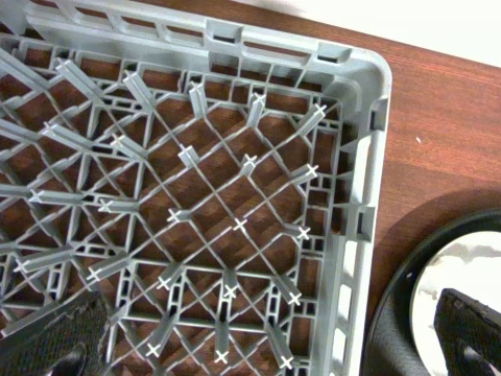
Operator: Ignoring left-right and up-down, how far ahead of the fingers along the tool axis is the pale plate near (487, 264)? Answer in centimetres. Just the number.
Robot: 24.4
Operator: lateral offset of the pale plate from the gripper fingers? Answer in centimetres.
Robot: right 25.0
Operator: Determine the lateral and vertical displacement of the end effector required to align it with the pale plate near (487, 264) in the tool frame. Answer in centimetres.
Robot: right 25.0, then down 18.0
